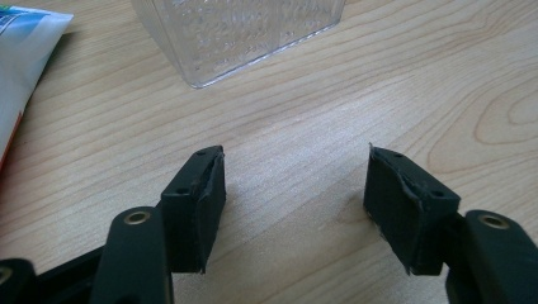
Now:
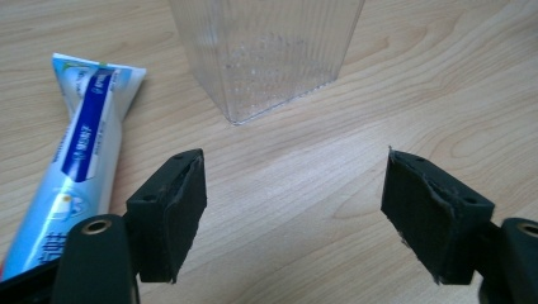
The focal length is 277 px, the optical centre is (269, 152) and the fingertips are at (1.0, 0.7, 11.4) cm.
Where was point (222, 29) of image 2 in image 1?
out of view
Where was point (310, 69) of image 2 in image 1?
[300, 10]
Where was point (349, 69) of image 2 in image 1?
[356, 8]
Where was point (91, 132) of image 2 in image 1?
out of view
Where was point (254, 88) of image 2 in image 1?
[221, 38]
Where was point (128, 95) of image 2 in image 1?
[37, 51]
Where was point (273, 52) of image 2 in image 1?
out of view
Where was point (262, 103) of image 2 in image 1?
[233, 57]
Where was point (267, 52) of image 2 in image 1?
out of view
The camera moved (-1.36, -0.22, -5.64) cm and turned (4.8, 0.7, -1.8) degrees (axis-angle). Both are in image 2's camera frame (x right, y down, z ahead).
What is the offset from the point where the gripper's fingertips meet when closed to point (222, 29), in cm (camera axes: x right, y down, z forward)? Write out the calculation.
Match in image 1: out of view, so can't triangulate
Estimated depth: about 13.1 cm
Right of the camera = (x - centre x) * depth / focal length = (222 - 269) * 13.1 / 277 = -2.2 cm
Down from the camera = (y - centre y) * depth / focal length = (29 - 152) * 13.1 / 277 = -5.8 cm
Offset = (right, down, depth) - fingertips = (-2.2, -5.8, 13.1) - (1.0, 0.7, 11.4) = (-3.2, -6.5, 1.7) cm
Would the fingertips close on that exact spot? no
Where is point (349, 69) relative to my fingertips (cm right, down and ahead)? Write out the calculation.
Match in image 1: (356, 8)
Lens distortion: small
With the camera's turn undone = (356, 8) rotated by (-4.8, -0.7, 1.8) degrees = (353, 39)
Parallax in y = 39 - 69 = -30 px
Pixels from centre = 39 - 152 = -113 px
Depth = (focal length * move down - pixels from centre * move ahead) / parallax = (277 * (-0.22) - (-113) * (-5.64)) / (-30) = (-60.94 - 637.32) / (-30) = -698.26 / (-30) = 23.3 cm
Right of the camera = (x - centre x) * depth / focal length = (349 - 269) * 23.3 / 277 = 6.7 cm
Down from the camera = (y - centre y) * depth / focal length = (69 - 152) * 23.3 / 277 = -7.0 cm
Offset = (right, down, depth) - fingertips = (6.7, -7.0, 23.3) - (1.0, 0.7, 11.4) = (5.7, -7.7, 11.9) cm
Would the fingertips close on that exact spot? no
